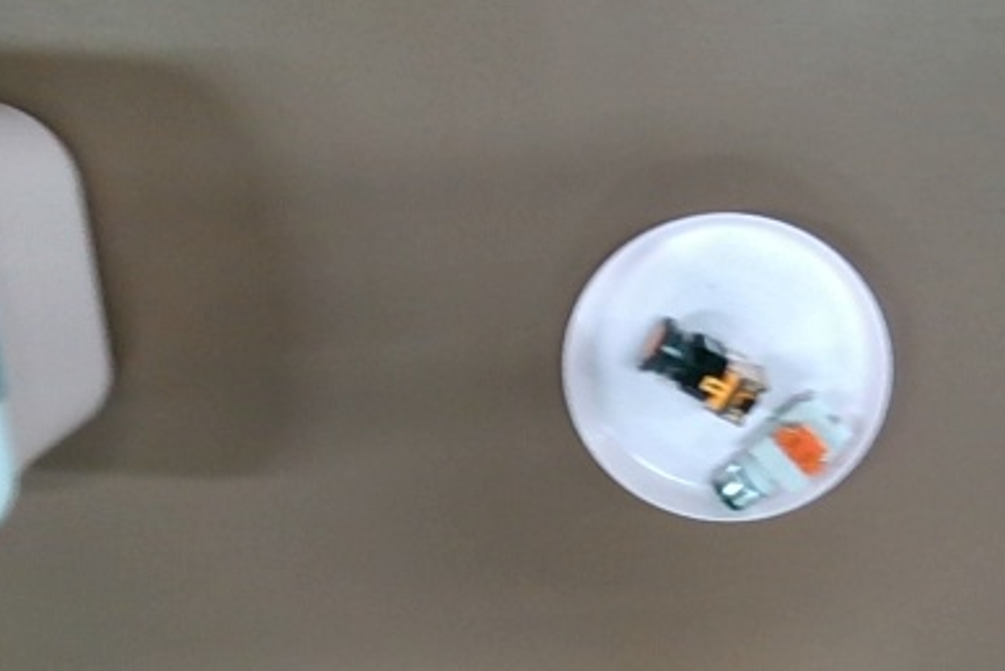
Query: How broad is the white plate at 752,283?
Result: 18.8cm
